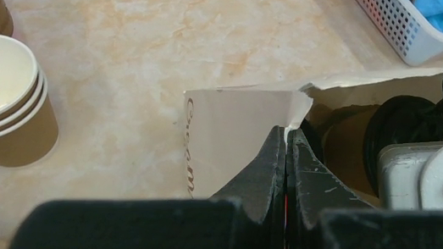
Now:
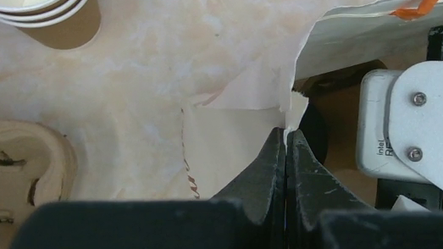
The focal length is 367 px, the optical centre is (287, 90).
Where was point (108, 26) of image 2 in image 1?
[67, 136]
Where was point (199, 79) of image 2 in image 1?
[164, 167]
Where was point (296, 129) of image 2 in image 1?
on the gripper
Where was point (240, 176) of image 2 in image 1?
on the gripper
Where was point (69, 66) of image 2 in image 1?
[29, 182]
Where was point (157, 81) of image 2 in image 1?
[121, 178]
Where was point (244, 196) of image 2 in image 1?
on the gripper
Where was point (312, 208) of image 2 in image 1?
on the gripper
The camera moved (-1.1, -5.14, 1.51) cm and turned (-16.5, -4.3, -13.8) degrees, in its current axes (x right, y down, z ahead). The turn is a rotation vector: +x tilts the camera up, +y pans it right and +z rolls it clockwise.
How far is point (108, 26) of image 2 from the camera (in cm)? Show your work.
In image 1: (67, 136)
Lens distortion: small
Corrected for the turn = (67, 136) rotated by (16.5, 4.3, 13.8) degrees = (106, -19)
Shift in y = -19 − 26 = -45 px
Pixels from centre = -19 − 90 = -109 px
Depth = (focal length × move down − pixels from centre × move ahead) ÷ shift = (367 × (-5.14) − (-109) × 1.51) ÷ (-45) = (-1886.38 − (-164.59)) ÷ (-45) = -1721.79 ÷ (-45) = 38.3 cm
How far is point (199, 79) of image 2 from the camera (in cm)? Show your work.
In image 1: (164, 167)
Lens distortion: small
Corrected for the turn = (164, 167) rotated by (16.5, 4.3, 13.8) degrees = (193, 33)
Shift in y = 33 − 79 = -46 px
Pixels from centre = 33 − 90 = -57 px
Depth = (focal length × move down − pixels from centre × move ahead) ÷ shift = (367 × (-5.14) − (-57) × 1.51) ÷ (-46) = (-1886.38 − (-86.07)) ÷ (-46) = -1800.31 ÷ (-46) = 39.1 cm
